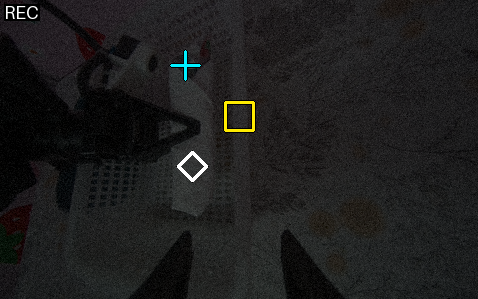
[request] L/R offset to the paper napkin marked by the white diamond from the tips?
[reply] left 0.049 meters
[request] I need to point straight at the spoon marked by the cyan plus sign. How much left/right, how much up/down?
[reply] left 0.064 meters and up 0.077 meters
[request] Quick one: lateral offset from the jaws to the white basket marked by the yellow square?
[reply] right 0.005 meters
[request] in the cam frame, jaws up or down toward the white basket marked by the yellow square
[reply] up
